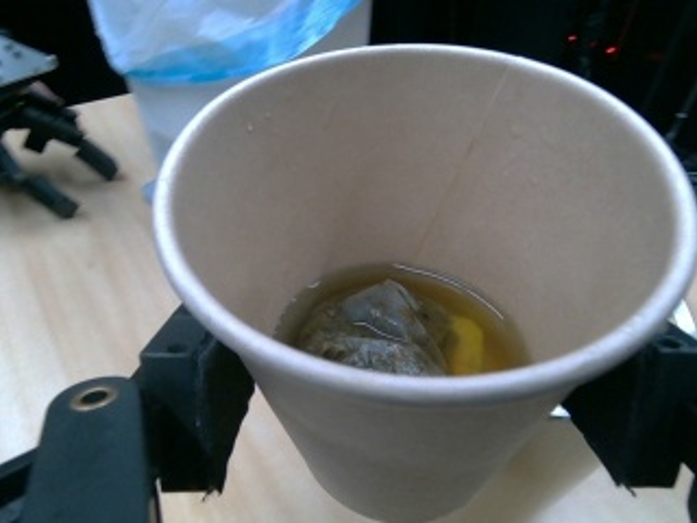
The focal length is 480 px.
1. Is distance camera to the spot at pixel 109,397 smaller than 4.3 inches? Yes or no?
Yes.
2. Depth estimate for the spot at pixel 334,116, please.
Approx. 98 millimetres.
